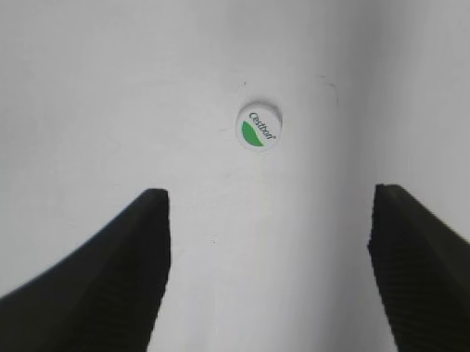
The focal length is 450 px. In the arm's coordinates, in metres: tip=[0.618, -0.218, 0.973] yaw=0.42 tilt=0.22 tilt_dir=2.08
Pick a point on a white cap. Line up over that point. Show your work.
White cap: pixel (259, 121)
Going straight down, the gripper lands at: (273, 109)
Offset right in the picture: about -0.009 m
Offset up in the picture: about -0.008 m
Picture right, in the arm's axes = (cos(yaw), sin(yaw)) = (cos(0.42), sin(0.42)) = (0.913, 0.408)
Picture up, in the arm's axes = (-sin(yaw), cos(yaw)) = (-0.408, 0.913)
Move = offset right * picture right + offset up * picture up = -0.009 * (0.913, 0.408) + (-0.008) * (-0.408, 0.913) = (-0.005, -0.011) m
Target = tip + move = (0.618, -0.218) + (-0.005, -0.011) = (0.613, -0.229) m
Length of the move = sqrt((-0.005)^2 + (-0.011)^2) = 0.012 m
Already lined up (within 0.02 m)? 0.012 < 0.02, so yes
